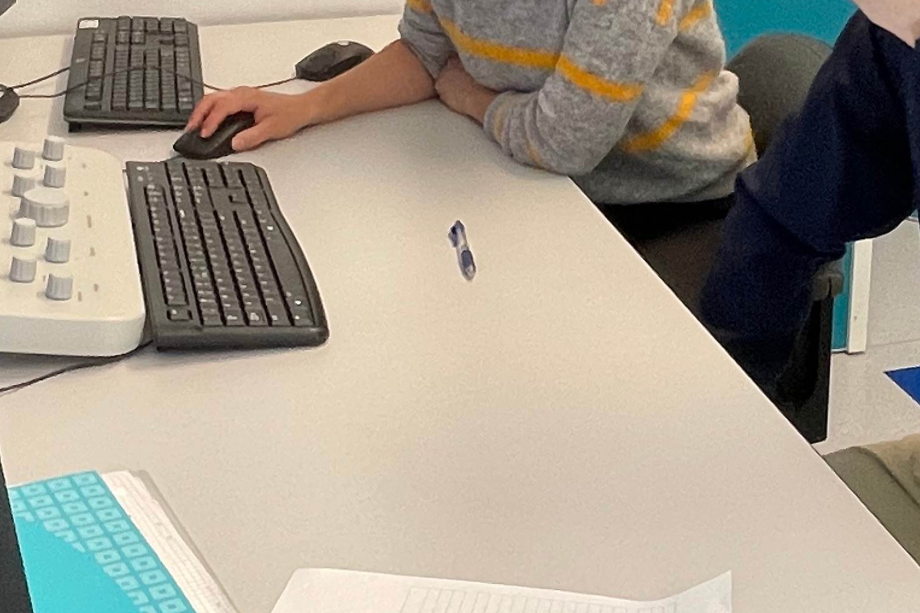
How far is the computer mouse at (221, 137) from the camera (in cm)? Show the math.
Opposite edges: (173, 150), (254, 121)
Physical size ≈ 9.5 cm
Size in pixels = √((254 - 173)² + (150 - 121)²) = 86 px
Focal length ≈ 1680 px
Depth = focal length · physical size / size in pixels = 1680 · 9.5 / 86 = 185.6 cm
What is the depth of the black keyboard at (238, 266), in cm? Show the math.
Opposite edges: (140, 274), (312, 275)
Physical size ≈ 15.2 cm
Size in pixels = √((312 - 140)² + (275 - 274)²) = 172 px
Depth = focal length · physical size / size in pixels = 1680 · 15.2 / 172 = 148.5 cm
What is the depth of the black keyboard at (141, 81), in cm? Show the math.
Opposite edges: (66, 87), (204, 87)
Physical size ≈ 17.0 cm
Size in pixels = 204 - 66 = 138 px
Depth = focal length · physical size / size in pixels = 1680 · 17.0 / 138 = 207.0 cm
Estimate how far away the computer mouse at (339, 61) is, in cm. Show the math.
Opposite edges: (299, 79), (362, 42)
Physical size ≈ 9.2 cm
Size in pixels = √((362 - 299)² + (79 - 42)²) = 73 px
Depth = focal length · physical size / size in pixels = 1680 · 9.2 / 73 = 211.7 cm
